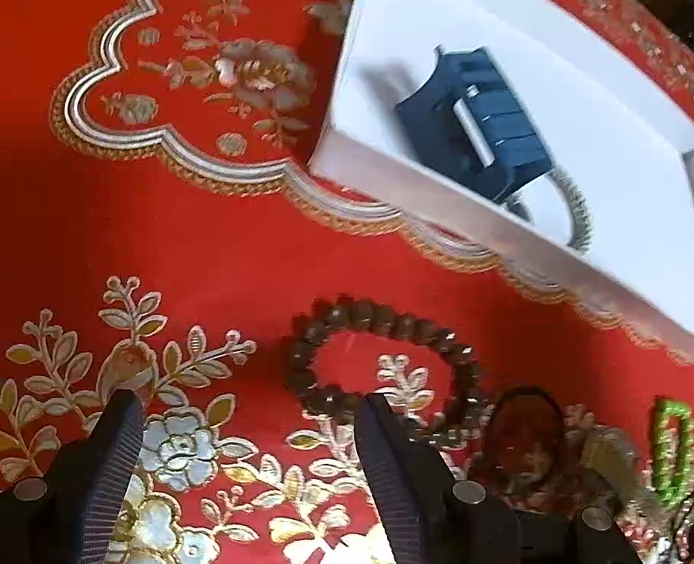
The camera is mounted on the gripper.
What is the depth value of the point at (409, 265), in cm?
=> Its depth is about 18.7 centimetres.
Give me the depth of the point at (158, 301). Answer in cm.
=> It's 14.8 centimetres away.
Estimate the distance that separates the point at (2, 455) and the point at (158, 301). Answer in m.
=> The distance is about 0.078 metres.
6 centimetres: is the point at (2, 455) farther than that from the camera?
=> yes
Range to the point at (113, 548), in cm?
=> 11.8 centimetres from the camera.
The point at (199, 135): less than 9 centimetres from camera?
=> no
